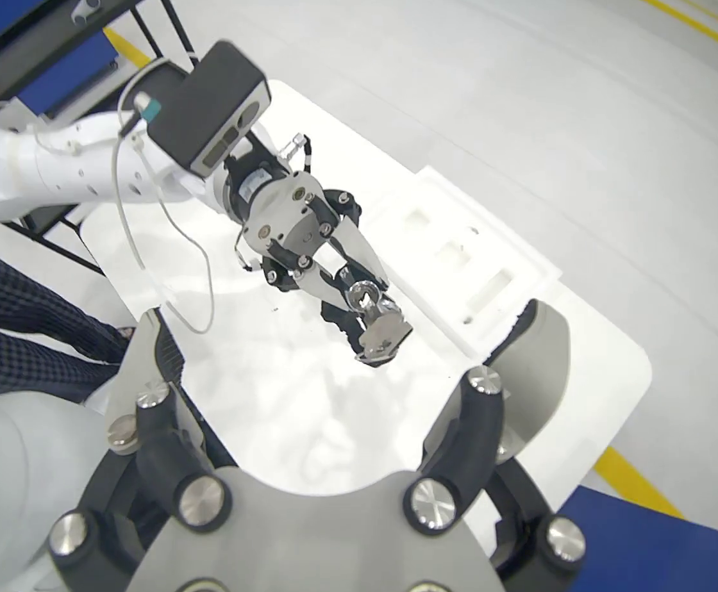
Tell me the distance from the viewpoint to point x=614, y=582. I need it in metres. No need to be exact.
Depth: 0.35 metres.

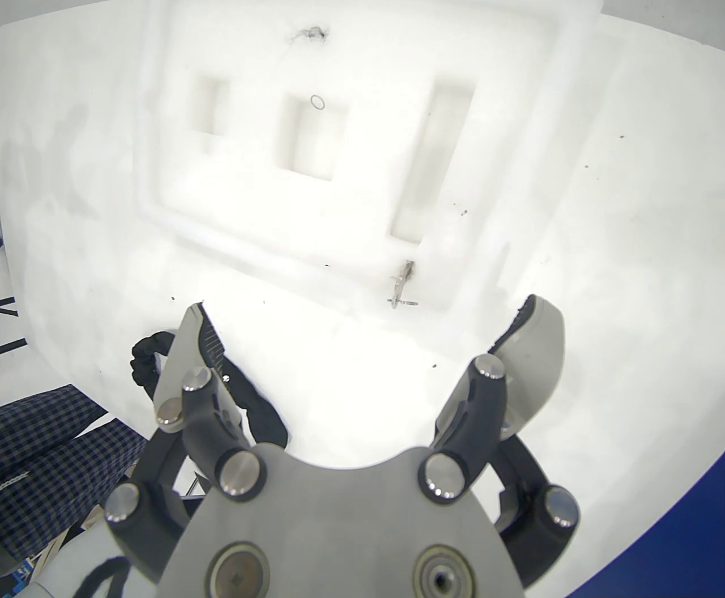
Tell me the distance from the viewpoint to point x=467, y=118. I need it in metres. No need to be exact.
Depth: 0.15 metres.

